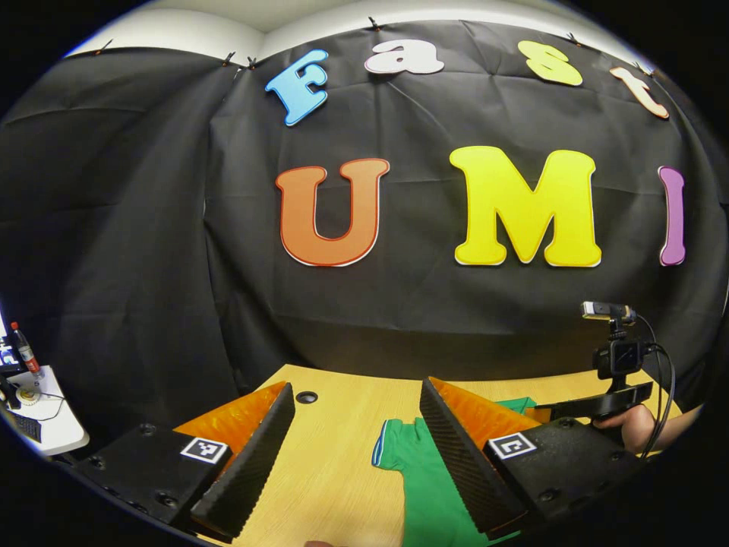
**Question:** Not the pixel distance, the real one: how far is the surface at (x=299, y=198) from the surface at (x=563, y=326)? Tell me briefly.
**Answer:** About 73.3 cm, straight-line.

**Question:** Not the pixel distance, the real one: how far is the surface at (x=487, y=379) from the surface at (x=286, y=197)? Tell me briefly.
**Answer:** About 71.2 cm, straight-line.

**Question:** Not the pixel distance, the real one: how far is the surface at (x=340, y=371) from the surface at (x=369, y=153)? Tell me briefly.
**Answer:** About 62.1 cm, straight-line.

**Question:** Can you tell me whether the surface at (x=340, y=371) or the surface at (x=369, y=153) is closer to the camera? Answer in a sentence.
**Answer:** The surface at (x=369, y=153) is closest.

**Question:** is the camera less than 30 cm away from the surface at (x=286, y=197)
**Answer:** no

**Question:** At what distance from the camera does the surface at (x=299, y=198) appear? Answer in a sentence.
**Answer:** I'd say 54.6 cm.

